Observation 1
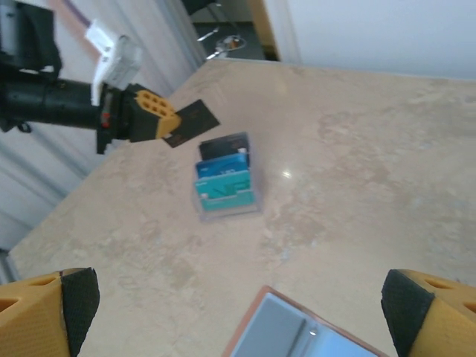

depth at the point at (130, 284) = 0.466 m
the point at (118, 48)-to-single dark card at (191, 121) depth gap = 0.109 m
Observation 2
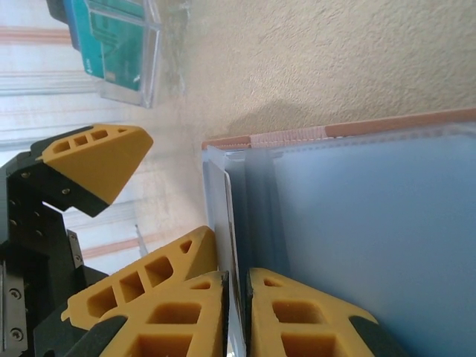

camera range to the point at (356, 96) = 0.067 m
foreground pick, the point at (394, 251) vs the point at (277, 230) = the point at (394, 251)
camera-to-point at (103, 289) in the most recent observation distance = 0.113 m
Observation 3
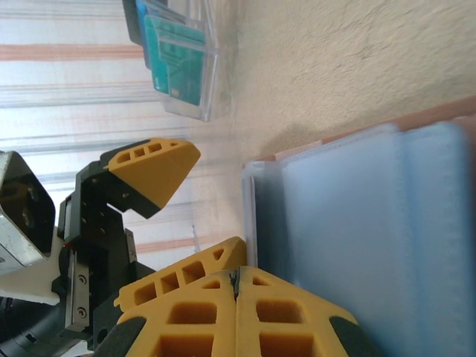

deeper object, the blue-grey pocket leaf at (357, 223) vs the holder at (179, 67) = the holder
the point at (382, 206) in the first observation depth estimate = 0.392 m
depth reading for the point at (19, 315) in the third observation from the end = 0.064 m
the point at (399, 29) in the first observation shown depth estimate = 0.543 m
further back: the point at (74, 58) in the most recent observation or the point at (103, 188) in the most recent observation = the point at (74, 58) in the most recent observation
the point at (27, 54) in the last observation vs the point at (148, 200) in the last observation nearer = the point at (148, 200) in the last observation
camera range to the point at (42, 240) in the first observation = 0.622 m
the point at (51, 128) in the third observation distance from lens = 0.714 m
